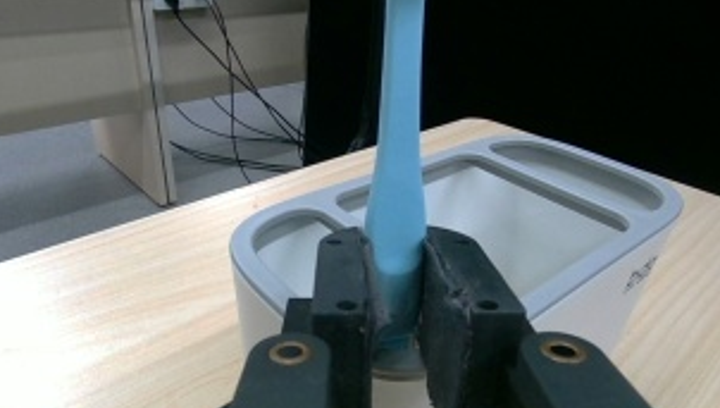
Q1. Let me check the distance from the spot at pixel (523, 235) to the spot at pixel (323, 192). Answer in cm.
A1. From the spot at pixel (523, 235) to the spot at pixel (323, 192) it is 8.6 centimeters.

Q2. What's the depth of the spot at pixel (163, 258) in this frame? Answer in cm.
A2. From the viewpoint of this photo, the spot at pixel (163, 258) is 32.3 centimeters away.

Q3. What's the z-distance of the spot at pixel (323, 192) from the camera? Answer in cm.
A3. In this image, the depth of the spot at pixel (323, 192) is roughly 16.5 centimeters.

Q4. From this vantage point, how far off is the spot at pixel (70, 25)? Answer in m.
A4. Measured from the camera, the spot at pixel (70, 25) is 1.254 meters away.

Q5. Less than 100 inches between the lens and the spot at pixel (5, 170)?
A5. yes

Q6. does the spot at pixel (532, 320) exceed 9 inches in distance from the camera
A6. no

